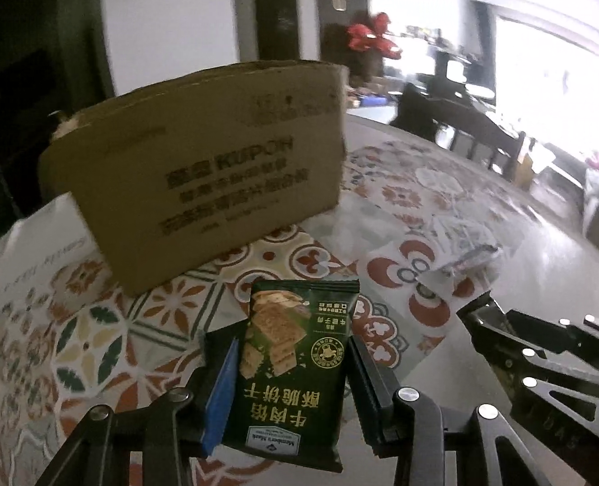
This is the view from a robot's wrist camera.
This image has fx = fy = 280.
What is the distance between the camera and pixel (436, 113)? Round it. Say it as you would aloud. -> sixty centimetres
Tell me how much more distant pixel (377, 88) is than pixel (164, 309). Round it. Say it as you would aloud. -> two hundred eleven centimetres
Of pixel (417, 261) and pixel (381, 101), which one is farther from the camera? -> pixel (381, 101)
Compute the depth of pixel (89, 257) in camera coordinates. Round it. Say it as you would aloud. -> twenty-five centimetres
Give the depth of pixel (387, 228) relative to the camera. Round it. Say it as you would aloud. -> twenty-seven centimetres
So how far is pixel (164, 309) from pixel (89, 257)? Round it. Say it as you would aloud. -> fifteen centimetres
